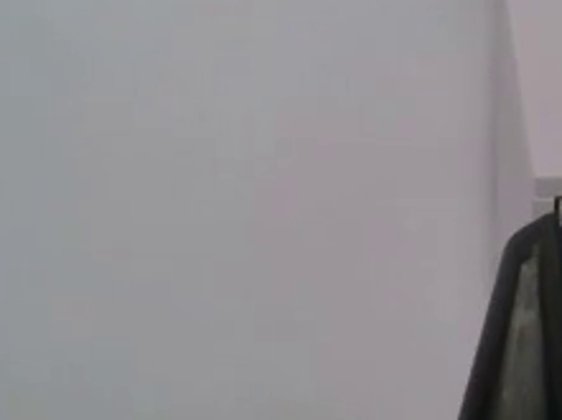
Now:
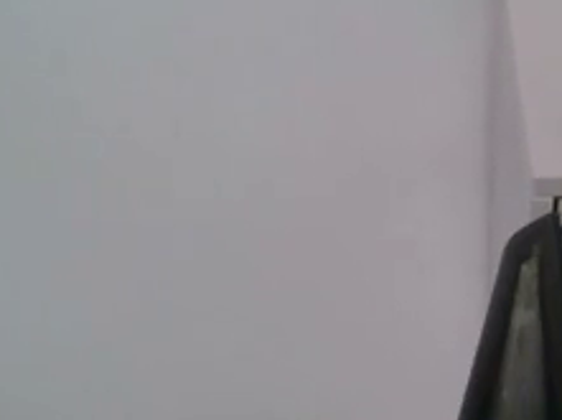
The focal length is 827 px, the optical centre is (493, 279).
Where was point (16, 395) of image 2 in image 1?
[24, 400]
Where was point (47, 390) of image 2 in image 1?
[54, 394]
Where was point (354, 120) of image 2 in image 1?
[358, 123]
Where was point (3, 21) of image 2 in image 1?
[9, 28]
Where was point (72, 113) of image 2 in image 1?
[78, 118]
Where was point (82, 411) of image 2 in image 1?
[90, 415]
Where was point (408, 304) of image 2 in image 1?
[412, 306]
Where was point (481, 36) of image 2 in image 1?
[483, 38]
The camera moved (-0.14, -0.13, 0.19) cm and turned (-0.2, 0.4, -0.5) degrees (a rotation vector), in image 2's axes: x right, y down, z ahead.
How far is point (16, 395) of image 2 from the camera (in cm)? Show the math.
In image 1: (24, 400)
Lens distortion: small
Without the rotation = (24, 400) rotated by (0.2, -0.4, 0.5) degrees = (16, 393)
Shift in y = 393 − 395 = -2 px, too small to triangulate
Depth by eye ≈ 73.6 cm
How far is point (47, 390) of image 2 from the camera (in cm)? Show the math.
In image 1: (54, 394)
Lens distortion: small
Without the rotation = (54, 394) rotated by (0.2, -0.4, 0.5) degrees = (46, 388)
Shift in y = 388 − 390 = -2 px, too small to triangulate
Depth by eye ≈ 73.4 cm
